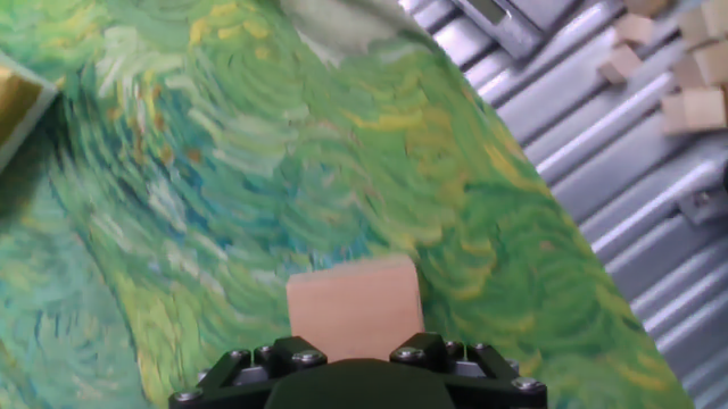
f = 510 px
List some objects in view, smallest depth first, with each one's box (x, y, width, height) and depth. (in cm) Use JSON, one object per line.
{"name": "small wooden block", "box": [661, 87, 67, 48], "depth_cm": 39.5}
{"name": "small wooden block", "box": [598, 44, 44, 40], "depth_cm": 40.5}
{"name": "green painted cloth", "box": [0, 0, 692, 409], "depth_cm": 40.7}
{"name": "small wooden block", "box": [614, 14, 40, 33], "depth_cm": 41.0}

